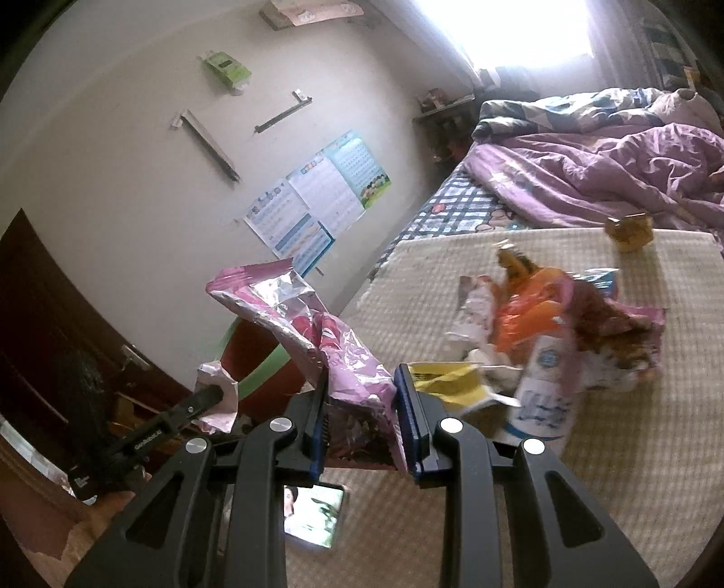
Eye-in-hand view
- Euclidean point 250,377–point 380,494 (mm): 212
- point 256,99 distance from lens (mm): 1345
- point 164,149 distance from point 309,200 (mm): 1005
